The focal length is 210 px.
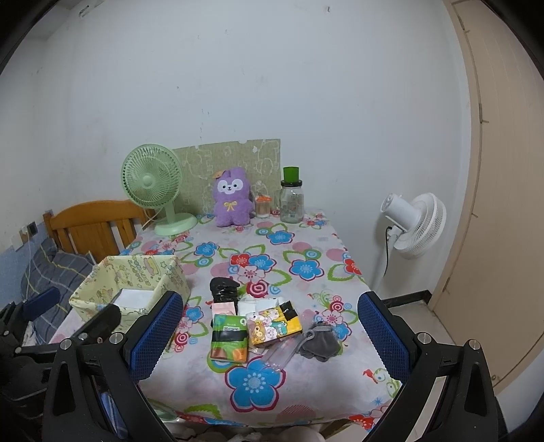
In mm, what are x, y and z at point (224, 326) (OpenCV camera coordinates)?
(-68, 139, 286)

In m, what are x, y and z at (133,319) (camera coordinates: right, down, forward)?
(-0.205, 0.129, 0.244)

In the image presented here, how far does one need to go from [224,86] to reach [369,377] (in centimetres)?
91.0

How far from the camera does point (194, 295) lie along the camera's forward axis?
1.349 ft

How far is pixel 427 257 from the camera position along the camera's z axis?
1.000 m

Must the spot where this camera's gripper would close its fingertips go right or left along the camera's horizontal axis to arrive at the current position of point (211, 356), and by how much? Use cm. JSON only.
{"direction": "left", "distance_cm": 8.5}

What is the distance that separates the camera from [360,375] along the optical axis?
0.232m

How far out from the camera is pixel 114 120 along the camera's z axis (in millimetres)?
630

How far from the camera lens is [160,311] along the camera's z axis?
0.086 m

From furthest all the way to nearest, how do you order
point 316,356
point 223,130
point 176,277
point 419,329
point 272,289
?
point 419,329
point 223,130
point 272,289
point 176,277
point 316,356

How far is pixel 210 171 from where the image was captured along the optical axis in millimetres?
776

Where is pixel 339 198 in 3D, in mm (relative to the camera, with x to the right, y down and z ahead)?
(287, -145, 837)

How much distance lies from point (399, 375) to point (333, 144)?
0.815 meters

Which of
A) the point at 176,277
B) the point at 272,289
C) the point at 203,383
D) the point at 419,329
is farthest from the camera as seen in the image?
the point at 419,329

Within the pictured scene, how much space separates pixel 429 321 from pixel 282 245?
1241mm

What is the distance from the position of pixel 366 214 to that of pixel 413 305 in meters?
0.877

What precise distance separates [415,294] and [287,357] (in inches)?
52.20

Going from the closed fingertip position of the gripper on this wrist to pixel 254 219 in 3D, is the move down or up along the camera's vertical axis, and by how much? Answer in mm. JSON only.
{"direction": "up", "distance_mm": 86}

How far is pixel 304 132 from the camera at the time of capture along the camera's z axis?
28.34 inches

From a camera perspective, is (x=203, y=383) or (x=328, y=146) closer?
(x=203, y=383)

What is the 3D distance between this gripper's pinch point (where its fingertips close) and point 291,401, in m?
0.204

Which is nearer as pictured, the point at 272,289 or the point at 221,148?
the point at 272,289

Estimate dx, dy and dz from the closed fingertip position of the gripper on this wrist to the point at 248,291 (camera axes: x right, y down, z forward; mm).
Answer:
(-47, 84, 292)

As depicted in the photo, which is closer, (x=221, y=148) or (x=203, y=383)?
(x=203, y=383)

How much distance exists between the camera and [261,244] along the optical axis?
1.945 feet

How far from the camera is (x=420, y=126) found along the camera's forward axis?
0.684 meters

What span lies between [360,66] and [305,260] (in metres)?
0.787
